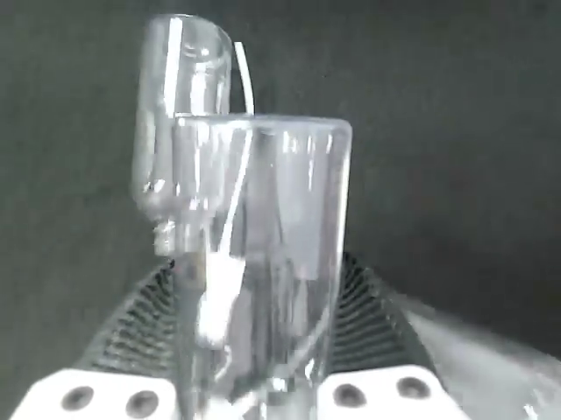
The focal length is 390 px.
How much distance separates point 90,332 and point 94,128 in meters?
0.106

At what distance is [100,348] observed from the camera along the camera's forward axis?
0.086 meters

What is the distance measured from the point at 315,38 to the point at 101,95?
11.8cm

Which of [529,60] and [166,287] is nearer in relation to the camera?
[166,287]

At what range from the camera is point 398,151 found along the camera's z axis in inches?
7.43

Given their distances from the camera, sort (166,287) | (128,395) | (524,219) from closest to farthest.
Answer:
(128,395) < (166,287) < (524,219)

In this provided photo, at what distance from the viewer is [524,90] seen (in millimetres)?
191

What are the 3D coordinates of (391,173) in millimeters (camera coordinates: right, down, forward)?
(49, -18, 188)

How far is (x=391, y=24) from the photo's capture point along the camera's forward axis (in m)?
0.200

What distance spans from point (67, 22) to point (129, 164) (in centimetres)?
9.4

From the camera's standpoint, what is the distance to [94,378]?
78mm

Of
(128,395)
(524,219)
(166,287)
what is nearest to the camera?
(128,395)

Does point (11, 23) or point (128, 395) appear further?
point (11, 23)

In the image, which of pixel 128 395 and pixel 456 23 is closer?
pixel 128 395

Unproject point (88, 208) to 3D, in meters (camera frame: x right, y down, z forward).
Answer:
(-0.103, -0.001, 0.205)

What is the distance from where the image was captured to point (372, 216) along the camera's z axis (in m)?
0.189

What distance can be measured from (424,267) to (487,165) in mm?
56

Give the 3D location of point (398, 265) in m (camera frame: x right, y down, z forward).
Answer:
(0.051, 0.026, 0.185)

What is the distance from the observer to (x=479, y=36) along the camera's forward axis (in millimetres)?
195

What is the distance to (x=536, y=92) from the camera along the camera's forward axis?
7.52 inches

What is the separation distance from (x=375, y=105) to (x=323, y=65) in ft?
0.113

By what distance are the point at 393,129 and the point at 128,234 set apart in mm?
141

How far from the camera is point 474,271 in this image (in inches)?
7.11
